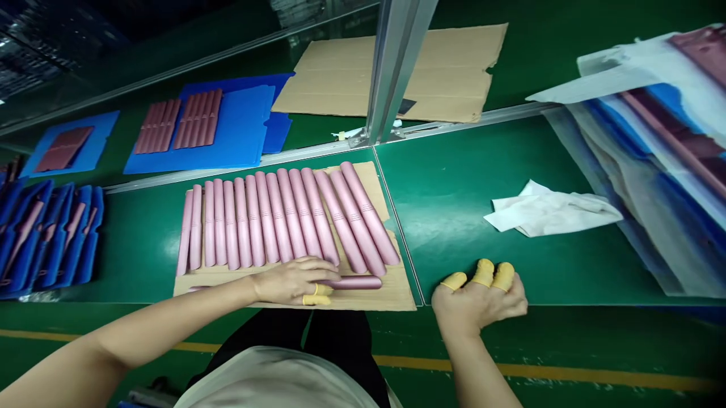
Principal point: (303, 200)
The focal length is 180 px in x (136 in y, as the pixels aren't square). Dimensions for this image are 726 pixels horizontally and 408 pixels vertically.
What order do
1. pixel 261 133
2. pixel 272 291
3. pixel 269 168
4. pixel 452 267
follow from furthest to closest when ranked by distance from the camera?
pixel 261 133 > pixel 269 168 > pixel 452 267 > pixel 272 291

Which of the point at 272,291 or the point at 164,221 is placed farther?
the point at 164,221

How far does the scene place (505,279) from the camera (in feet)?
0.869

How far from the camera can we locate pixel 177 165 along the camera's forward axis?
1.798 ft

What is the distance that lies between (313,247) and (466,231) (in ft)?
0.888

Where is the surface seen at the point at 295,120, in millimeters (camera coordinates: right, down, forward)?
(-21, -290, 489)

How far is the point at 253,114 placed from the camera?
20.42 inches

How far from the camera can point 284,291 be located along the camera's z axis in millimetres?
255

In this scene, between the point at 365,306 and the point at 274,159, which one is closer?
the point at 365,306

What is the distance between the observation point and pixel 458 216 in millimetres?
320

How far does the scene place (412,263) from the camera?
0.314m

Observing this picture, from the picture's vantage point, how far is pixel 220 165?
0.497m

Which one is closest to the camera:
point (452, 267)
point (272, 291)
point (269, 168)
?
point (272, 291)

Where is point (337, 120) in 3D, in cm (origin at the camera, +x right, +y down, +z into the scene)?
(8.5, -26.6, 45.1)

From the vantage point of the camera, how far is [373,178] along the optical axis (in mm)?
365

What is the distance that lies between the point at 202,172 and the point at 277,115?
29.9 centimetres

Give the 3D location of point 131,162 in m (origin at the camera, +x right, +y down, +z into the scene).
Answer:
(-0.586, -0.169, 0.609)

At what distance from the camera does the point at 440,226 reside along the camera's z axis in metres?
0.320

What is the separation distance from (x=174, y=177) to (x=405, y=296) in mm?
668

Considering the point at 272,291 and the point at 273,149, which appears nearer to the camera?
the point at 272,291

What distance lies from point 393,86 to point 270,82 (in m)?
0.460

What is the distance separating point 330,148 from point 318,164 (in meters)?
0.062

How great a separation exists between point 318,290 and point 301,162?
0.346m
